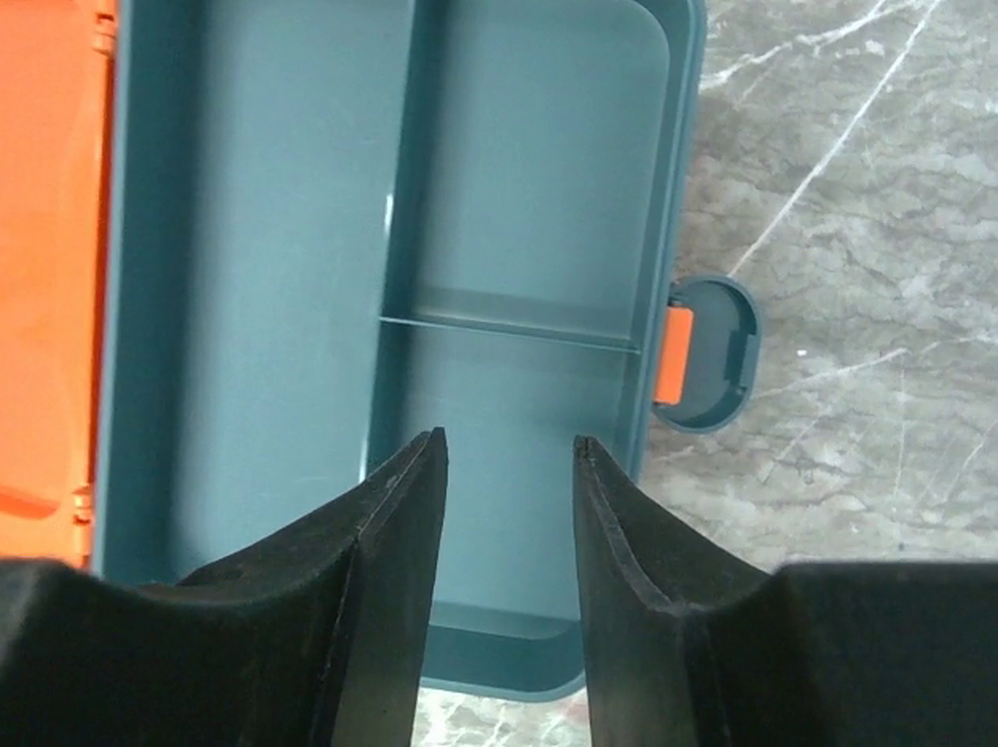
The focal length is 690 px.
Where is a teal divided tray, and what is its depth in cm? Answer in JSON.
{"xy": [404, 142], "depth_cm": 20.3}
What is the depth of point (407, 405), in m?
0.221
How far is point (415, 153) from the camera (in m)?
0.210
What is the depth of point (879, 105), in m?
0.302
